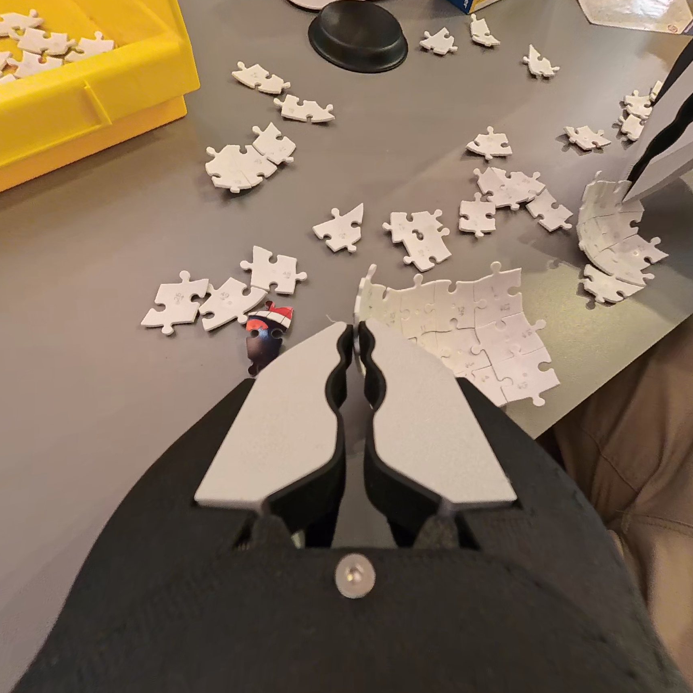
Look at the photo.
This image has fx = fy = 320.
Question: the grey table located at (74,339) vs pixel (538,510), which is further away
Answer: The grey table located at (74,339)

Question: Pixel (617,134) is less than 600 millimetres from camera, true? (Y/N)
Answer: Y

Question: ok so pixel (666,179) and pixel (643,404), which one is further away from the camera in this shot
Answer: Pixel (643,404)

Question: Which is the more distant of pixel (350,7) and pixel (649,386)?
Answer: Pixel (350,7)

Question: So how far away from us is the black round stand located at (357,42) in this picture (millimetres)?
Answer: About 279 millimetres

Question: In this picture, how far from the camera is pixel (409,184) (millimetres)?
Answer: About 244 millimetres

